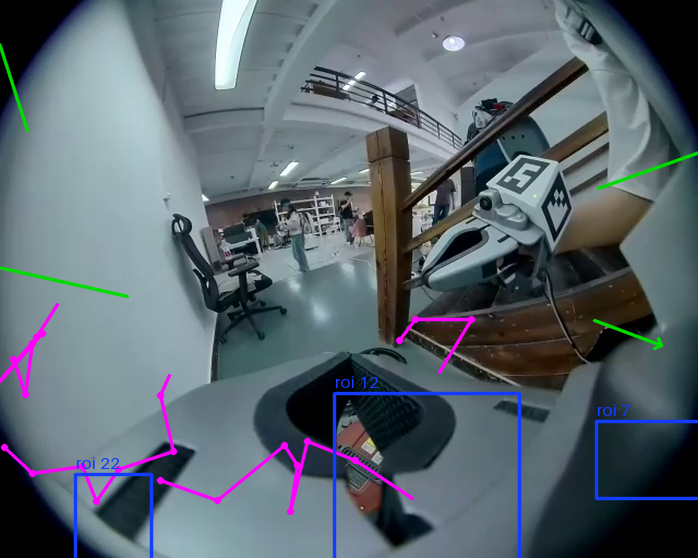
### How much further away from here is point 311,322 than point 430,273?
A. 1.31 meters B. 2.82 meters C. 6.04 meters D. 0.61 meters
A

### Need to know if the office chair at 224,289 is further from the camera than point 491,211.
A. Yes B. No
A

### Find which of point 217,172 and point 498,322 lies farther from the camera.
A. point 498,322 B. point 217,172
B

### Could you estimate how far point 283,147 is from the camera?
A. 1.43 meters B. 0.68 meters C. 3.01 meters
C

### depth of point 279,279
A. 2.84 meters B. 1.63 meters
A

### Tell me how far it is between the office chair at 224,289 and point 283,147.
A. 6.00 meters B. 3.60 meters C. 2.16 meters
B

